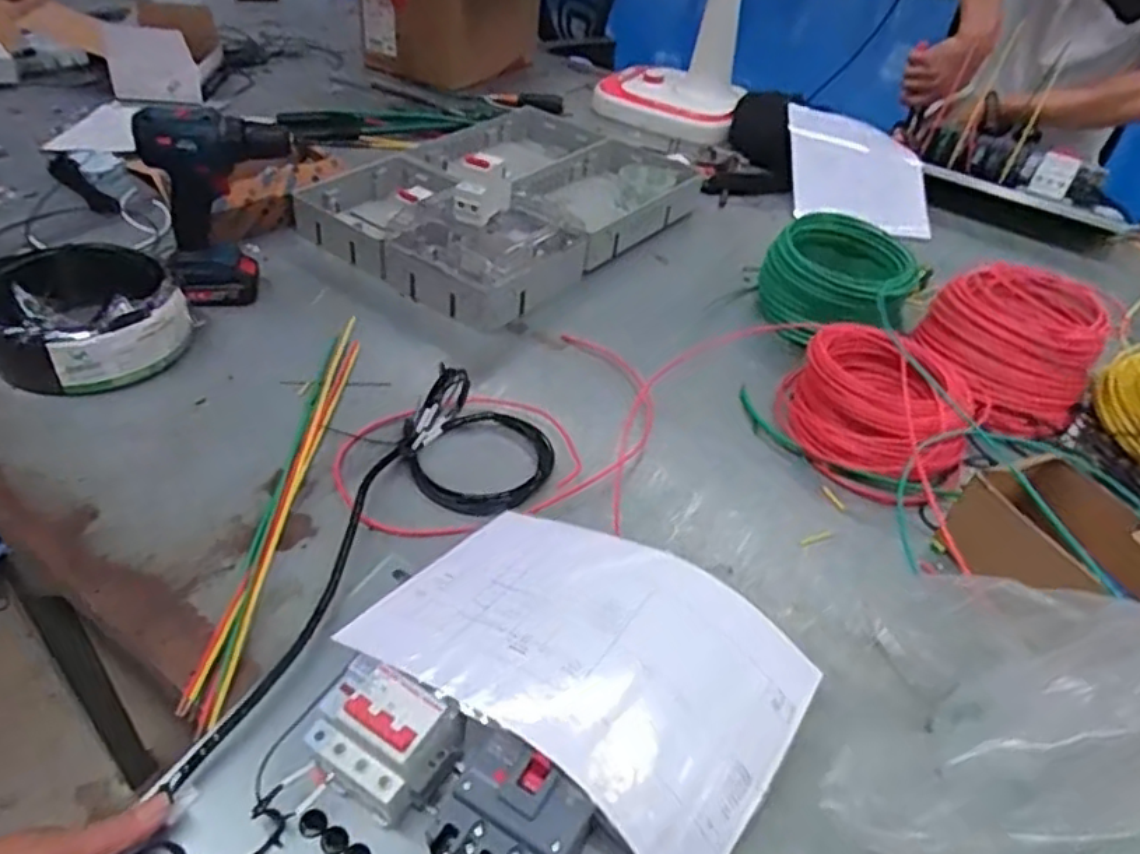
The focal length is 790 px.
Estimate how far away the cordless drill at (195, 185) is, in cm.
87.8
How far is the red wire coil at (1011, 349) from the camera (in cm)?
91.5
